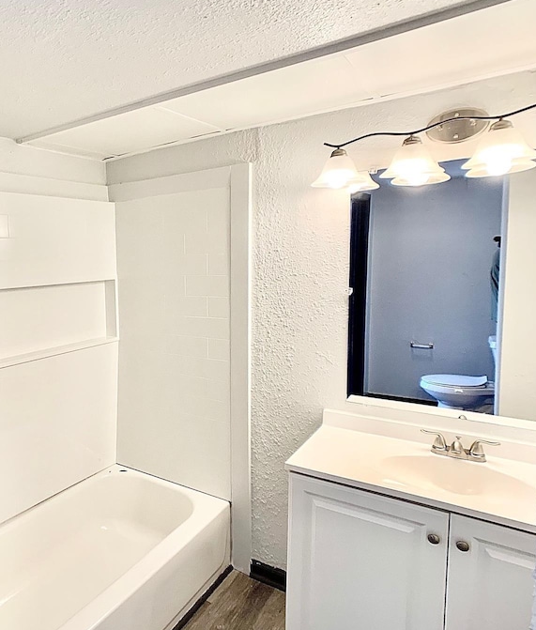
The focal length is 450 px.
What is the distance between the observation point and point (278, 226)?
6.65ft

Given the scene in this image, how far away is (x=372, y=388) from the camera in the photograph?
1930 millimetres

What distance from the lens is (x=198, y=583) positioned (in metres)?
2.05

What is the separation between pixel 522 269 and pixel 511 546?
92 centimetres

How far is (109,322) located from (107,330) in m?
0.05

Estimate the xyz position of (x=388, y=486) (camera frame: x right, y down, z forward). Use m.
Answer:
(0.39, 0.55, 1.44)

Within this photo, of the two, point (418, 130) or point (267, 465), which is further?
point (267, 465)

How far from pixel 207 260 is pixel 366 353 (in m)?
0.90

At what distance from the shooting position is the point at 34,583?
2060mm

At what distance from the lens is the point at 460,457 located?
1644mm

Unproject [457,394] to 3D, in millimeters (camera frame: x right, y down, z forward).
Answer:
(750, 316, 1770)

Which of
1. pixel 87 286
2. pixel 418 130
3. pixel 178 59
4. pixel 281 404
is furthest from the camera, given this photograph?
pixel 87 286

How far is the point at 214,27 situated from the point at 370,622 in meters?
1.90

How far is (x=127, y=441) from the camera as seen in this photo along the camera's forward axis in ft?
8.59

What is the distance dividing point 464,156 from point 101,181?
1.92 meters

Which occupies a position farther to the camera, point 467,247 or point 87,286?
point 87,286

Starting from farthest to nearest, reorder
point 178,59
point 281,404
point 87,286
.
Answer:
point 87,286
point 281,404
point 178,59

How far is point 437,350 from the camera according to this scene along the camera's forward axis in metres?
1.80

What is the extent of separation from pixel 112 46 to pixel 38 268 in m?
1.27

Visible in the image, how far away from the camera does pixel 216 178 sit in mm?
2154

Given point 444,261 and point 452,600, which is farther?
point 444,261

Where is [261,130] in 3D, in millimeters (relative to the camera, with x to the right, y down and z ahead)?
(-30, -835, 2023)

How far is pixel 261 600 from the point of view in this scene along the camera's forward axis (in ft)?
6.92
